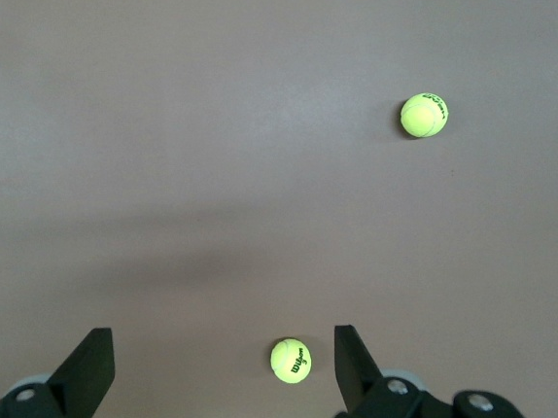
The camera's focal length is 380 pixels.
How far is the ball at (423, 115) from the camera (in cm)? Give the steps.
Physical size ≈ 6.3 cm
Opposite edges: (415, 97), (433, 134)
Apparent size = √((433 − 415)² + (134 − 97)²) = 41 px
Distance from the camera = focal length × physical size / apparent size = 380 × 6.3 / 41 = 58.4 cm
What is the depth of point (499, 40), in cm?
59.0
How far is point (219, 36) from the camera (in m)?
0.600
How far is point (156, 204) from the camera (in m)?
0.639
